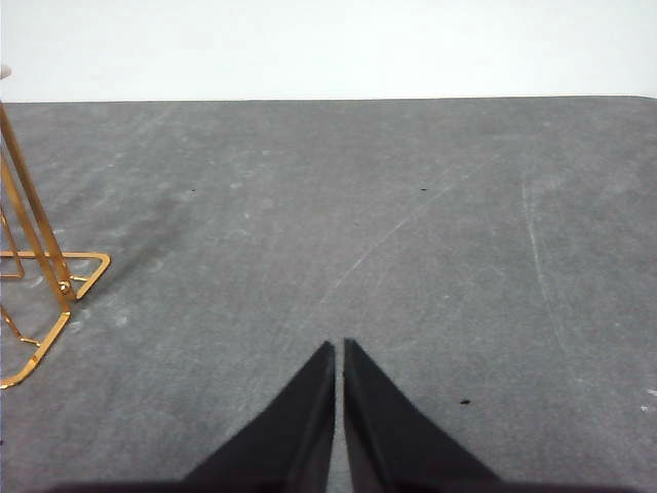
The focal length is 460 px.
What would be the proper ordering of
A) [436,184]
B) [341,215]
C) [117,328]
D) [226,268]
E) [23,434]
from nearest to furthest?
1. [23,434]
2. [117,328]
3. [226,268]
4. [341,215]
5. [436,184]

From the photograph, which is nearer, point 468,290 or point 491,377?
point 491,377

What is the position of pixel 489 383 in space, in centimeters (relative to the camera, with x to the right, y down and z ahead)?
(8.4, 7.6, 25.5)

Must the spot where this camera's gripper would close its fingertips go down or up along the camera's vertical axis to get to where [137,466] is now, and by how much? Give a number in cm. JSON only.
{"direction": "down", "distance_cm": 7.5}

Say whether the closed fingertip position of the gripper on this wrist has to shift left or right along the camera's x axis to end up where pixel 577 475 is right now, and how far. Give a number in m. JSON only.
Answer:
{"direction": "right", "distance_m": 0.109}

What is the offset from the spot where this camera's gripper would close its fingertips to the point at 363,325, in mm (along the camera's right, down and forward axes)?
(16, 21, 171)

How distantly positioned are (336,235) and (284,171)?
0.14 meters

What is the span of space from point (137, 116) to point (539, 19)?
56.0cm

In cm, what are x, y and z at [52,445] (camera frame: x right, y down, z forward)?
(-14.0, 9.9, 22.9)

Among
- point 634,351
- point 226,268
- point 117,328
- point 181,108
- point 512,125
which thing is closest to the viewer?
point 634,351

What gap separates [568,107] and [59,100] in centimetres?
74.0

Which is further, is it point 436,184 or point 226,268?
point 436,184

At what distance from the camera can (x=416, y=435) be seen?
0.08 meters

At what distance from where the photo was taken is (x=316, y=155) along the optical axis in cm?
51.9

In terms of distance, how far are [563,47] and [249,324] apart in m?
0.59

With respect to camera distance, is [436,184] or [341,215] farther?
[436,184]

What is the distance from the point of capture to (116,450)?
0.743 feet

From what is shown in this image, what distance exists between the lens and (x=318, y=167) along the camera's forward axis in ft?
1.62

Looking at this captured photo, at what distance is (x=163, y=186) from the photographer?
1.518 ft

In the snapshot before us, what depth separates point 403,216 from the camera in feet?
1.33

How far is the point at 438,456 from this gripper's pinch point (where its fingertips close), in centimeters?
5.3

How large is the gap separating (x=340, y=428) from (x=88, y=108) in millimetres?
640

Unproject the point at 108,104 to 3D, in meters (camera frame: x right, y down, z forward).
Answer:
(-0.336, -0.208, 0.686)

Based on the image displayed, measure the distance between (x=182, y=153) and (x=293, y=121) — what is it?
0.15 metres

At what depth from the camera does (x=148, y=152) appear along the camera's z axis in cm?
53.4

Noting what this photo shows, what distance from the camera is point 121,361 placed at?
274 millimetres

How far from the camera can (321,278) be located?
334 millimetres
